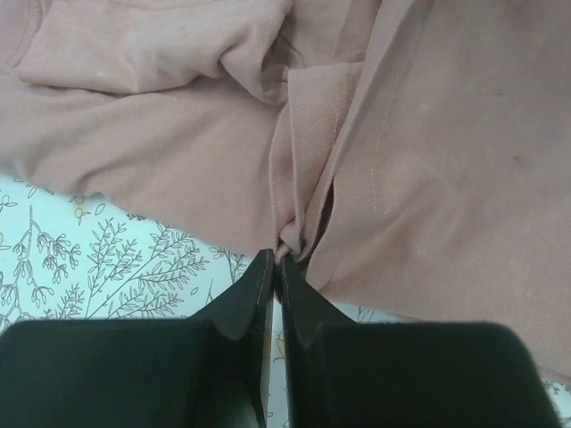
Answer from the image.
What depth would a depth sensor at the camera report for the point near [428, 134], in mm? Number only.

156

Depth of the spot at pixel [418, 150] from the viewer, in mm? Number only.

156

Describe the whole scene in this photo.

A crumpled, pinkish-beige piece of fabric with visible stitching is spread over a pale surface printed with dark leafy plants. The dark fingers of a gripper reach in from the bottom edge, with their tips at a fold in the fabric.

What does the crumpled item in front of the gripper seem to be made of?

It seems to be made of soft woven or knitted fabric.

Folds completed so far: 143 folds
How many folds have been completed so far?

143 folds have been completed so far.

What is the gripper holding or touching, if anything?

A fold of pinkish-beige fabric.

